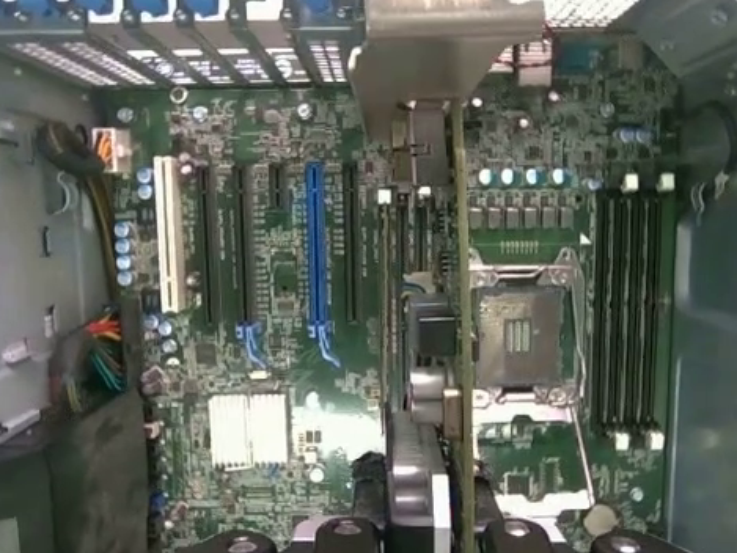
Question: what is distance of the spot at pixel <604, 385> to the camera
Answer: 14.1 in

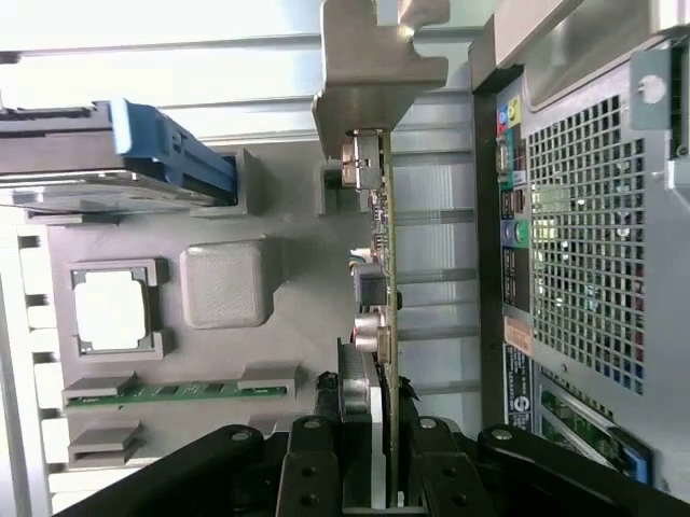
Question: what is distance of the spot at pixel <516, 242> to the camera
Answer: 9.9 in

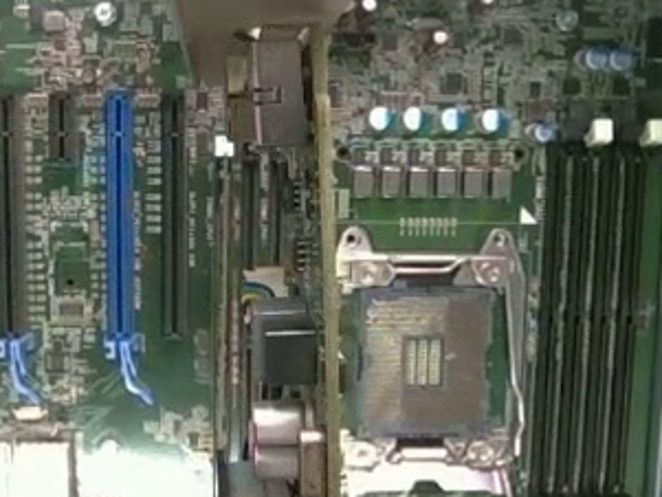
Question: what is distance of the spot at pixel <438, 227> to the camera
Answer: 13.2 in

